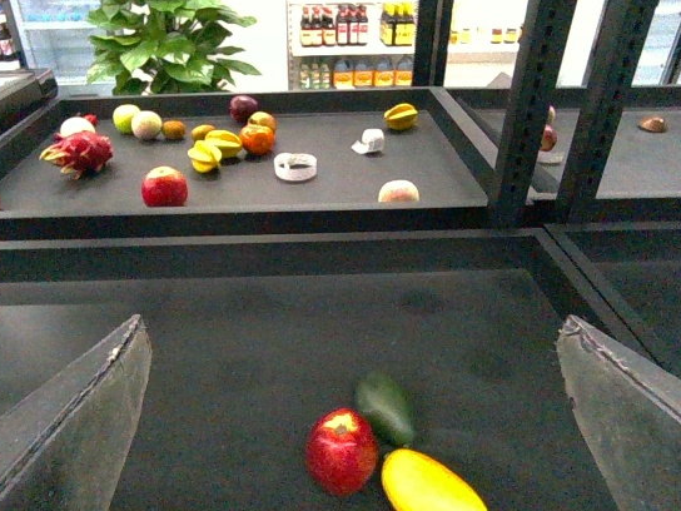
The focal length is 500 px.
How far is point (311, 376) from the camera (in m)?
0.652
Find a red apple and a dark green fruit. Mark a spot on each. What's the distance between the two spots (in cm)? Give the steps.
Red apple: pixel (164, 188), depth ≈ 101.4 cm
Dark green fruit: pixel (381, 398), depth ≈ 57.5 cm
Offset in the image plane ≈ 45.8 cm
Depth offset = 101.4 − 57.5 = 43.9 cm
Total distance = √(offset in the image plane² + depth offset²) = √(45.8² + 43.9²) = 63.4 cm
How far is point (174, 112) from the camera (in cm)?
155.8
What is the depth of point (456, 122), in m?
1.286
